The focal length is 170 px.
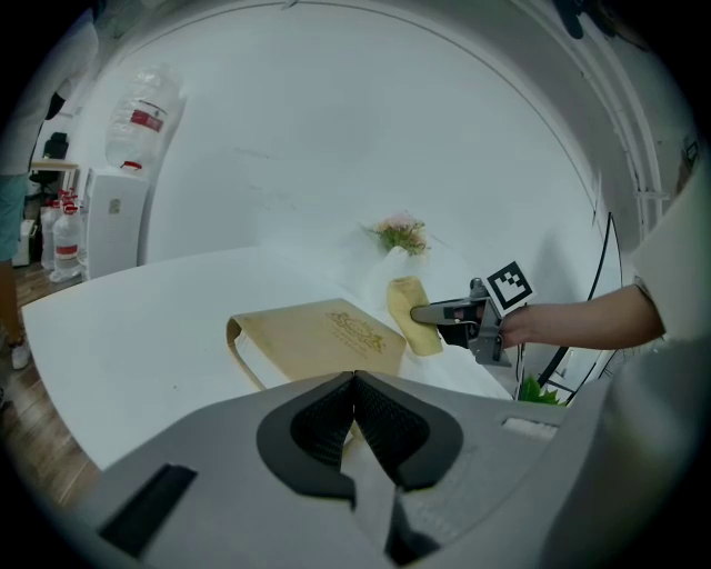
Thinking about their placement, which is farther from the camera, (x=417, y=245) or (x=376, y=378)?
(x=417, y=245)

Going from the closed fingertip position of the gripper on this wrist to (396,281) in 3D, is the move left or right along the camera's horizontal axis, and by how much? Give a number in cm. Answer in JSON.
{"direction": "right", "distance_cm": 6.5}

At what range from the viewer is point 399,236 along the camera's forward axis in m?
0.47

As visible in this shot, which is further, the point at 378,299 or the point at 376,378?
the point at 378,299

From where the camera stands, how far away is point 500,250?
59.1cm

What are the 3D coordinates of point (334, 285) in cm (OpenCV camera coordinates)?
(-6.9, 0.2, 57.0)

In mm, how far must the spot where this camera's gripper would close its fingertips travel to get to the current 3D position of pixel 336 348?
90

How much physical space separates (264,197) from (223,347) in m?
0.54

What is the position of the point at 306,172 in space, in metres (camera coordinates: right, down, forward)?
(-0.166, -0.377, 0.494)

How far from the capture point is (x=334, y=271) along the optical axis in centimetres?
59.1

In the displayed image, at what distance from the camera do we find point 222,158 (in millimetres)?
450

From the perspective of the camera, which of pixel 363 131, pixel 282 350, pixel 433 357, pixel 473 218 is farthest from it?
pixel 473 218

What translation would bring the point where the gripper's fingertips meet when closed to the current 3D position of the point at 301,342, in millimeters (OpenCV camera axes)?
(-66, 10, 63)

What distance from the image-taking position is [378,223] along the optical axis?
20.71 inches

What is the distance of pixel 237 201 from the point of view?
0.50 m

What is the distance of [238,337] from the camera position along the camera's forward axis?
0.482 ft

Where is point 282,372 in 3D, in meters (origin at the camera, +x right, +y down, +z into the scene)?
(-0.062, 0.076, 0.128)

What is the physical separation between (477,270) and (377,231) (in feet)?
1.50

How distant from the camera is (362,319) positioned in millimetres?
300

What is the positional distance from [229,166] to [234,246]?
311 millimetres

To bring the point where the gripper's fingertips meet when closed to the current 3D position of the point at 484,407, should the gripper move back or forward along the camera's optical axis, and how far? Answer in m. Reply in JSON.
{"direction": "back", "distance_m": 0.060}

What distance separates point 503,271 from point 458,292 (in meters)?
0.50

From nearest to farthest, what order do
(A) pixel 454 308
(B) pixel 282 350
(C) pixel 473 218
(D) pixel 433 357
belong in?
(B) pixel 282 350 → (A) pixel 454 308 → (D) pixel 433 357 → (C) pixel 473 218

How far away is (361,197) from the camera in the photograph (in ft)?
1.72

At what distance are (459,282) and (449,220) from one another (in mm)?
252

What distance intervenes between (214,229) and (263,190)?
252 mm

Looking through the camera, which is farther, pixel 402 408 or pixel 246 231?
pixel 246 231
